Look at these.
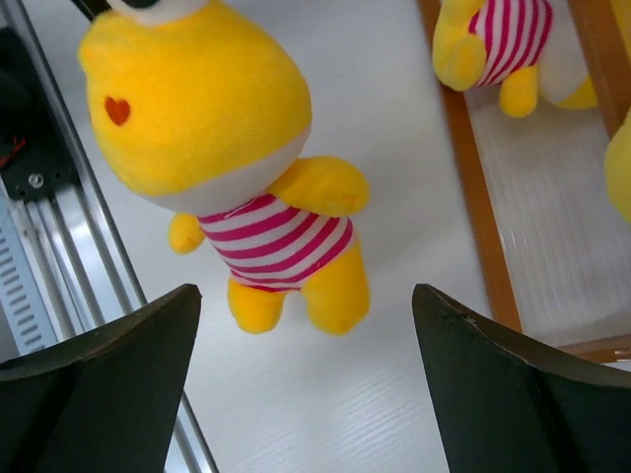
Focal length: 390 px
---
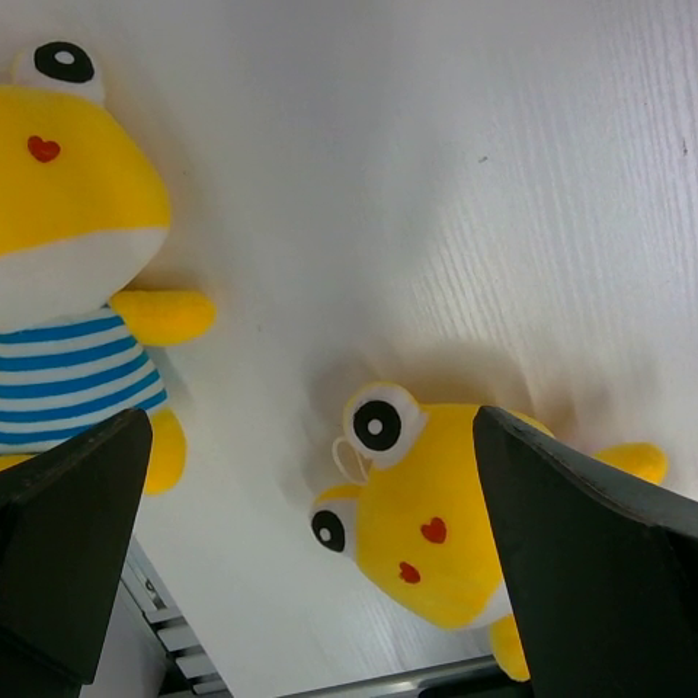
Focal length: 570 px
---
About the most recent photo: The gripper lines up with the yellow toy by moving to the left.
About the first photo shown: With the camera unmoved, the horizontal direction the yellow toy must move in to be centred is right.
